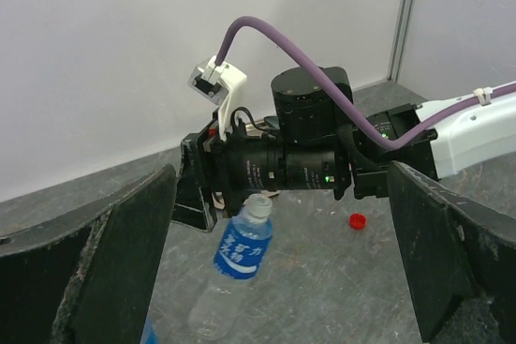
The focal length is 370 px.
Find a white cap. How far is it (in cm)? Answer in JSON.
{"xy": [258, 204], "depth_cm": 37.5}
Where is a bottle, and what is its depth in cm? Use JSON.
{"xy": [216, 312], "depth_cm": 53.1}
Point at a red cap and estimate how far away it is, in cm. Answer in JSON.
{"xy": [358, 220], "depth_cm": 66.8}
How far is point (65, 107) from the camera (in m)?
0.713
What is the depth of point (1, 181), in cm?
71.3
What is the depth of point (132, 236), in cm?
10.7
